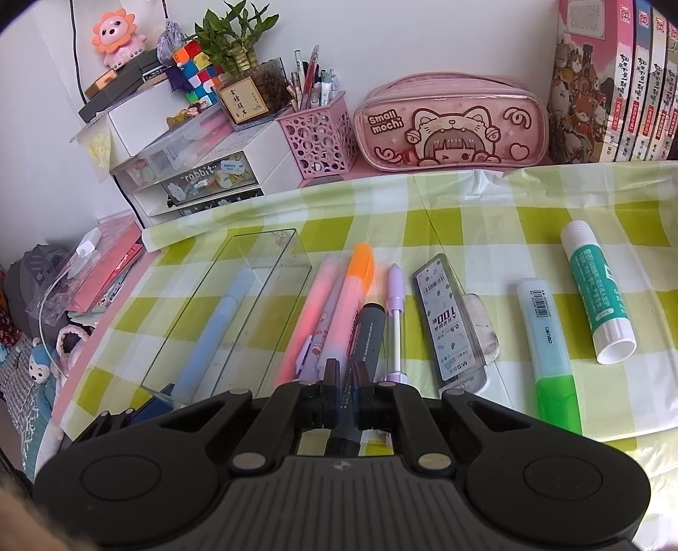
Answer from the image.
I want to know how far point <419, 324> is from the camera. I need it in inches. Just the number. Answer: 8.3
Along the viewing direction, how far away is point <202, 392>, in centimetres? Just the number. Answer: 21.9
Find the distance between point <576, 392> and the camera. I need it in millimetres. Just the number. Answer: 142
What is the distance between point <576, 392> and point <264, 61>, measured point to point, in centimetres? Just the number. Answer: 49.2
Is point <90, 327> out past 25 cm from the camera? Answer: yes
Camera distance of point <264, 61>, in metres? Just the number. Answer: 0.338
